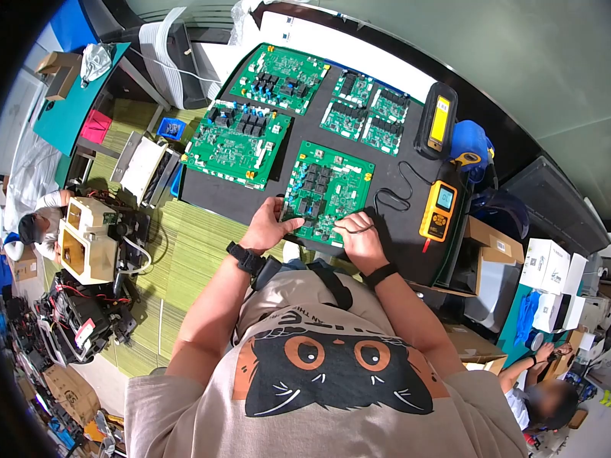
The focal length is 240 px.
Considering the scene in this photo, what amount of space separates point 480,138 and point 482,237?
33.5cm

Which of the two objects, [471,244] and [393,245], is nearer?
[393,245]

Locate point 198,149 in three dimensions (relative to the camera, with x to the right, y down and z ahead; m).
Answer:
(-0.236, -0.169, 0.451)

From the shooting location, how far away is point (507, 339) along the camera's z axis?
0.639 metres

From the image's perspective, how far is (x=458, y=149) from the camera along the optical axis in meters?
0.458

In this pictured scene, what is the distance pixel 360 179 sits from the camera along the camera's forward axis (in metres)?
0.507

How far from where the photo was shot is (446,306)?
1.165m

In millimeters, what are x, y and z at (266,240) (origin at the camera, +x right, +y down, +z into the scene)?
(-66, 20, 400)

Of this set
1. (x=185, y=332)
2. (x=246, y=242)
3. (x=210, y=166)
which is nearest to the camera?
(x=185, y=332)

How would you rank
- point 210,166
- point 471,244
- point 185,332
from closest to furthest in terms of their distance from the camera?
point 185,332 → point 210,166 → point 471,244

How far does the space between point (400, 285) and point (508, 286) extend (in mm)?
841

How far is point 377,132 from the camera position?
1.667 feet

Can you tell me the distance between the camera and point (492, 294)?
34.09 inches

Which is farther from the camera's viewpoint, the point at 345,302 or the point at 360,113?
the point at 360,113

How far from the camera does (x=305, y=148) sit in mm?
490

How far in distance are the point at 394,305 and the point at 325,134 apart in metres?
0.392

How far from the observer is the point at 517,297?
63.9 centimetres

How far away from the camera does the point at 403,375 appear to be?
0.181m

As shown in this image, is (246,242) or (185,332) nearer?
(185,332)

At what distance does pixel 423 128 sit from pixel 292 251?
0.986 meters

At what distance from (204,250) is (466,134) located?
4.593 feet

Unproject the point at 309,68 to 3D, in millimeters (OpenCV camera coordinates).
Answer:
(-5, -403, 493)

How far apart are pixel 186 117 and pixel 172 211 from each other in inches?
24.14
